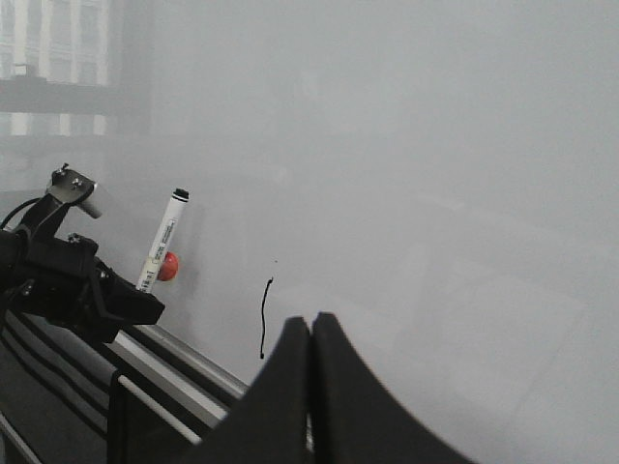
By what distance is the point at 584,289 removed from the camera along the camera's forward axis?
0.276 metres

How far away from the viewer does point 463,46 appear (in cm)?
29.6

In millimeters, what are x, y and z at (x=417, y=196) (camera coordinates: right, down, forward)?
(73, -18, 331)

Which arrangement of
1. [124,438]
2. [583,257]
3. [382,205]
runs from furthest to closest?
1. [124,438]
2. [382,205]
3. [583,257]

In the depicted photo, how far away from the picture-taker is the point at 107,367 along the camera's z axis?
63.8 centimetres

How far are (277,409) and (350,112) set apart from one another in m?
0.303

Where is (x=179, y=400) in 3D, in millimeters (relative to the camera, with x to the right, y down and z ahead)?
(-152, 203, 542)

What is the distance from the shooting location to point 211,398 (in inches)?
20.44

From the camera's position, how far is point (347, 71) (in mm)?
350

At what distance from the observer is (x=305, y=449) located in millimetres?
63

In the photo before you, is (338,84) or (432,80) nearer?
(432,80)

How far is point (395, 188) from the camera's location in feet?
1.120

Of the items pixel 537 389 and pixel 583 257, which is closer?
pixel 583 257

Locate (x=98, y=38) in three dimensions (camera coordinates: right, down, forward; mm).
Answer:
(-245, -209, 544)

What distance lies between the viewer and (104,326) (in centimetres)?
35.7

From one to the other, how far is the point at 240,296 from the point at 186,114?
0.613 ft

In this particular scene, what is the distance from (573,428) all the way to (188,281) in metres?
0.368

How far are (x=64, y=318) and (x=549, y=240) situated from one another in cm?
35.8

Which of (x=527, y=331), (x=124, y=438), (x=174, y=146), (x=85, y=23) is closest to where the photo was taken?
(x=527, y=331)

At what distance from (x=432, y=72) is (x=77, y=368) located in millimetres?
639

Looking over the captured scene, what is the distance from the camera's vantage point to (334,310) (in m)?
0.393

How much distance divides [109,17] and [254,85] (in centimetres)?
23.4

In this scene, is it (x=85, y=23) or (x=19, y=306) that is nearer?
(x=19, y=306)
